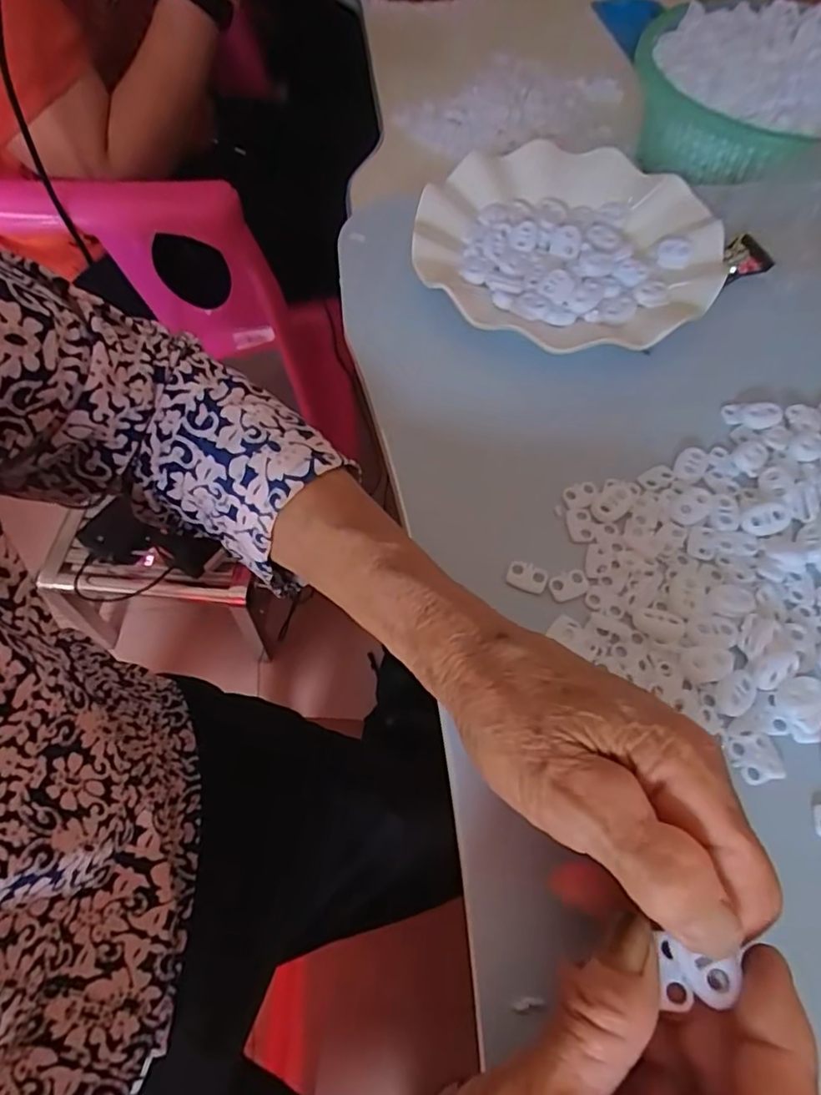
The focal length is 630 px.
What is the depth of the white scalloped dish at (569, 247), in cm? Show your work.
Edges: (412, 247), (724, 247)
Actual span ~ 19.0 cm
Span in the image = 724 - 412 = 312 px
Depth = focal length * actual span / span in the image = 630 * 19.0 / 312 = 38.4 cm
